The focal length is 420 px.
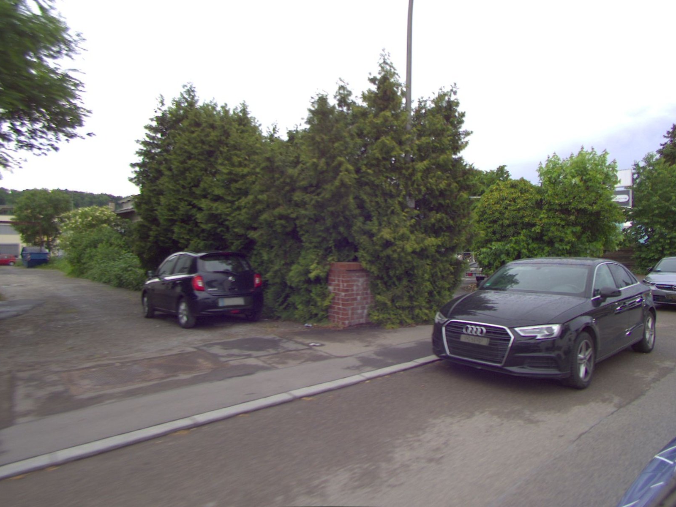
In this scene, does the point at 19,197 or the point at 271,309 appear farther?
the point at 19,197

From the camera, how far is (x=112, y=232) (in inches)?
1155

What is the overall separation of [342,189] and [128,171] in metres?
10.1

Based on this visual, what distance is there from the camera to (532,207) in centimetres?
1444

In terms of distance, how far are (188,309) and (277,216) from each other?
2.54 meters

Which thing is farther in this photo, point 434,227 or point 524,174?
point 524,174

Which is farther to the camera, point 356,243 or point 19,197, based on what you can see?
point 19,197

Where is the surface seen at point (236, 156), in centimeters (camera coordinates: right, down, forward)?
(-278, -254, 1142)

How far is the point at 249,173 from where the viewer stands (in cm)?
1076

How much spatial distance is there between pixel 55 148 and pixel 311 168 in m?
7.87

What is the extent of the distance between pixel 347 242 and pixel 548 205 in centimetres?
915

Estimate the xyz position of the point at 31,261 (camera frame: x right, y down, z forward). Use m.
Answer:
(-28.51, 0.69, 38.64)

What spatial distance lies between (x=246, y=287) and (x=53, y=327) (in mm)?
3957

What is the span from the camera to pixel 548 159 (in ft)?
48.9

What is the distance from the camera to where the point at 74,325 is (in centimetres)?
863

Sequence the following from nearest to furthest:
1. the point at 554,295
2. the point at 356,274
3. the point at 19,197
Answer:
1. the point at 554,295
2. the point at 356,274
3. the point at 19,197

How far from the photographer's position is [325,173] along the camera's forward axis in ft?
24.1

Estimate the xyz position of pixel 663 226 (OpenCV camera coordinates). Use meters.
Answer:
(19.41, -1.55, 25.30)

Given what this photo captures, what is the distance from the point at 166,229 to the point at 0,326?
5.86m

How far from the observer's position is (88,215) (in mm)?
30629

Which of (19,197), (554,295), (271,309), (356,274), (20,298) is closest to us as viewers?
(554,295)

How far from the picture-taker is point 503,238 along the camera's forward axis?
1492cm

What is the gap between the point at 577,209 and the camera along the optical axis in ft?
46.2
